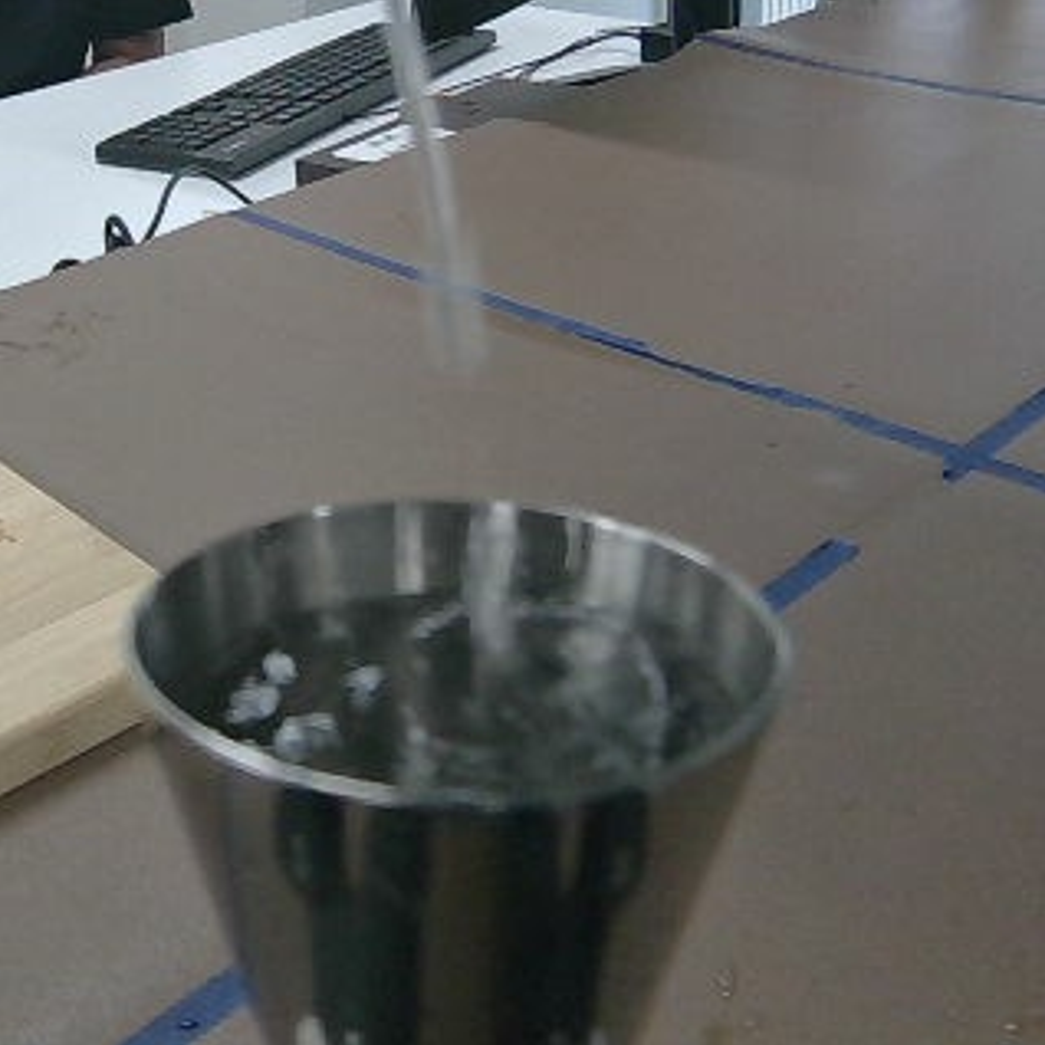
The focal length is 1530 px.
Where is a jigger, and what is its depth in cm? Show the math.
Pixel: (461, 839)
Endpoints: (179, 800), (737, 800)
Size in pixels = 737 - 179 = 558 px
True size ≈ 3.9 cm
Depth = focal length · true size / size in pixels = 1530 · 3.9 / 558 = 10.7 cm
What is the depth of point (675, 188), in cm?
77.6
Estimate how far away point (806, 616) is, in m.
0.431
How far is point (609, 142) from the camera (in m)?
0.854
